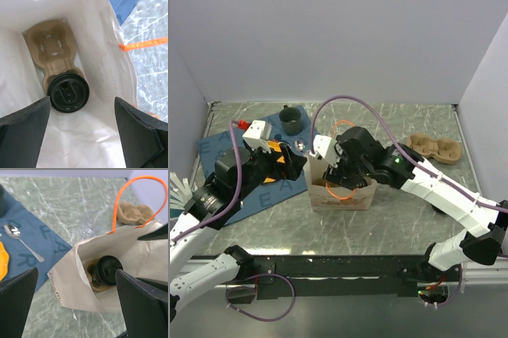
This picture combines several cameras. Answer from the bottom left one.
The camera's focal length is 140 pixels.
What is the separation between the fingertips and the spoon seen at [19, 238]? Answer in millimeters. approximately 376 mm
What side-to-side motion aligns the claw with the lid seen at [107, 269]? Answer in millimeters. right: 76 mm
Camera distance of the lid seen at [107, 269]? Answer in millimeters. approximately 387 mm
